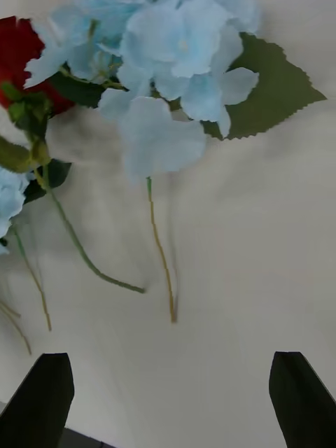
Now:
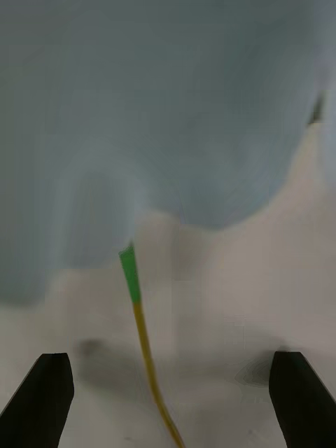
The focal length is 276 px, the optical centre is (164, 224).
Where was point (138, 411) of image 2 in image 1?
[152, 238]
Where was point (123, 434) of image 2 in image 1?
[146, 246]
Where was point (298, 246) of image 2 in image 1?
[214, 185]
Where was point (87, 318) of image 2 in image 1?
[141, 198]
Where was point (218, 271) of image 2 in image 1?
[186, 189]
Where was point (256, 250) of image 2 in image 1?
[200, 183]
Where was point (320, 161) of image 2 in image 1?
[224, 155]
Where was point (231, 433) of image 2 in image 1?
[183, 254]
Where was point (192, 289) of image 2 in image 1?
[177, 194]
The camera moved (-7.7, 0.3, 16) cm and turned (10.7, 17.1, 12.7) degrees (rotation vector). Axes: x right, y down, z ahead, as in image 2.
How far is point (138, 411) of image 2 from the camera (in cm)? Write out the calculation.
Same point in image 1: (152, 238)
Lens distortion: small
Without the rotation = (152, 238) rotated by (-10.7, -17.1, -12.7) degrees = (74, 305)
Shift in y = 305 - 411 = -106 px
Pixels from centre = 305 - 224 = 81 px
Depth = (focal length * move down - pixels from centre * move ahead) / shift = (276 * 0.3 - 81 * 16) / (-106) = (82.8 - 1296) / (-106) = -1213.2 / (-106) = 11.4 cm
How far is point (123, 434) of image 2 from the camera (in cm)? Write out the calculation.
Same point in image 1: (146, 246)
Lens distortion: small
Without the rotation = (146, 246) rotated by (-10.7, -17.1, -12.7) degrees = (69, 316)
Shift in y = 316 - 434 = -118 px
Pixels from centre = 316 - 224 = 92 px
Depth = (focal length * move down - pixels from centre * move ahead) / shift = (276 * 0.3 - 92 * 16) / (-118) = (82.8 - 1472) / (-118) = -1389.2 / (-118) = 11.8 cm
